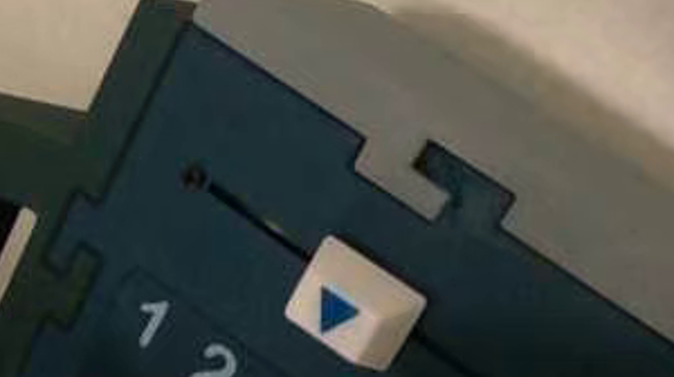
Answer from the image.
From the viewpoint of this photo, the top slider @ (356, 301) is 141 millimetres away.
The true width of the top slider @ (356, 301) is 19 millimetres.
